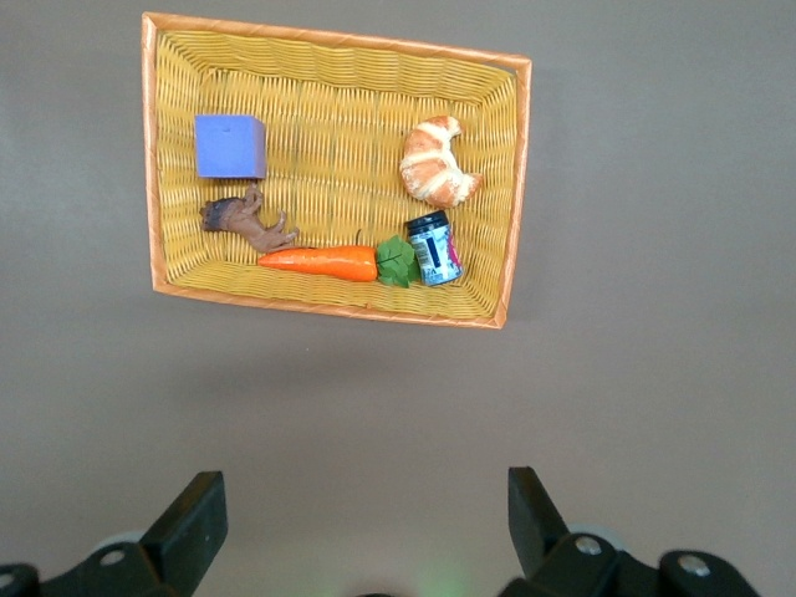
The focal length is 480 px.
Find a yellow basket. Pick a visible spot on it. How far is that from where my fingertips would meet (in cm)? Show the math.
Where the fingertips would meet: at (369, 475), depth ≈ 16.4 cm
Yellow basket: at (338, 98), depth ≈ 54.5 cm
Ahead = object depth − fingertip depth = 54.5 − 16.4 = 38.1 cm
Right of the fingertips ≈ -6.0 cm
Down from the fingertips ≈ -28.9 cm
Distance = √(ahead² + right² + down²) = √(38.1² + (-6.0)² + (-28.9)²) = 48.2 cm
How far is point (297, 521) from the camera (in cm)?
63.7
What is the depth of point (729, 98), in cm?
54.7
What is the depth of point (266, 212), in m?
0.569
